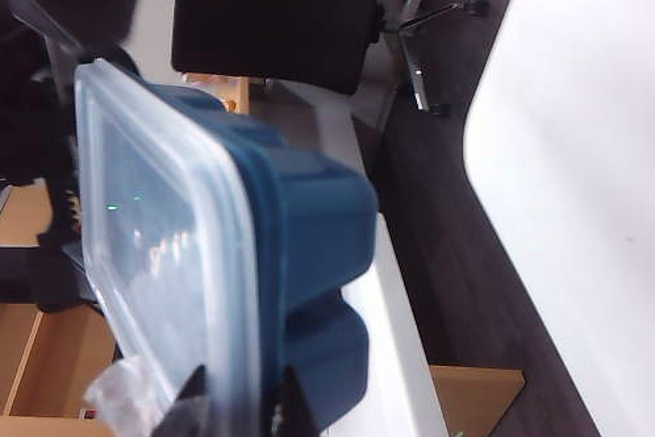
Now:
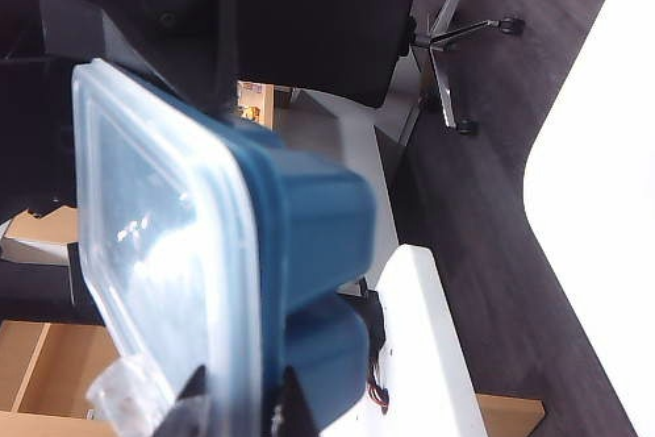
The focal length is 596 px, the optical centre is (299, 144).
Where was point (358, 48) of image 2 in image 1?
[328, 37]
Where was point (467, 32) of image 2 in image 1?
[435, 16]
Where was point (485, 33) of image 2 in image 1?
[452, 16]
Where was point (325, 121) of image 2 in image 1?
[302, 111]
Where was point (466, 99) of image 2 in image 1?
[437, 82]
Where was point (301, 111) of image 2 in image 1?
[278, 102]
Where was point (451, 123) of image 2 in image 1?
[424, 106]
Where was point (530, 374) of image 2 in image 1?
[510, 344]
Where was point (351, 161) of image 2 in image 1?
[330, 149]
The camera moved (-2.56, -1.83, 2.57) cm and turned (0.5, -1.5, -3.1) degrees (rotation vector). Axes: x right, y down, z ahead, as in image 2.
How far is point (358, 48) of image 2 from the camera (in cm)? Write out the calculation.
Same point in image 1: (328, 37)
Lens distortion: small
With the camera's turn undone = (328, 37) rotated by (-0.5, 1.5, 3.1) degrees = (349, 44)
Disparity in x = 349 - 358 = -9 px, too small to triangulate
Depth ≈ 205.6 cm
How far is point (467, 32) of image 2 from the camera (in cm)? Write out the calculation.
Same point in image 1: (435, 16)
Lens distortion: small
With the camera's turn undone = (435, 16) rotated by (-0.5, 1.5, 3.1) degrees = (458, 29)
Disparity in x = 458 - 467 = -9 px, too small to triangulate
Depth ≈ 220.1 cm
